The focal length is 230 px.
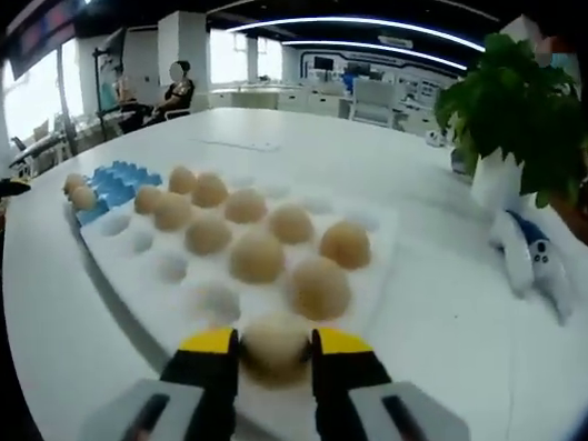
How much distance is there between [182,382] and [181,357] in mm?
18

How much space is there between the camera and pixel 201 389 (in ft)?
0.19

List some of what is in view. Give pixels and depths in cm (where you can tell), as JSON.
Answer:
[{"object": "white tray", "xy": [139, 280]}, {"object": "egg", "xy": [275, 344], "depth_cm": 10.1}, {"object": "potted plant", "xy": [517, 124]}, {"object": "small white-and-blue toy", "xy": [528, 258]}]

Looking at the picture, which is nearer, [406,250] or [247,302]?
[247,302]

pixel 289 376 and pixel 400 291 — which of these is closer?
pixel 289 376

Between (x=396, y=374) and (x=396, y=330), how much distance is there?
48mm

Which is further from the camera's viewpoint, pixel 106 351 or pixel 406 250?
pixel 406 250

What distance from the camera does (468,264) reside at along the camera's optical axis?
0.26 metres

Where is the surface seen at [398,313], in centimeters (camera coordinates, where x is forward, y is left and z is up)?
(20.2, -10.5, -9.2)

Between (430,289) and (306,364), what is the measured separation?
19.7cm

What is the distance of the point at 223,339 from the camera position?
3.70 inches

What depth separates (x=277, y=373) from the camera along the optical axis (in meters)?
0.10

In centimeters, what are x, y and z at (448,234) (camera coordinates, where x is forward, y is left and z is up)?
(32.7, -25.8, -2.3)

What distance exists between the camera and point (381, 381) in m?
0.07

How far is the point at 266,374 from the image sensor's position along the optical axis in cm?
9.6

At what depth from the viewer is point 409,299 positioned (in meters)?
0.22

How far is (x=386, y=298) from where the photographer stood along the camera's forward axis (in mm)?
221

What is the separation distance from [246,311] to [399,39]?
5.29m
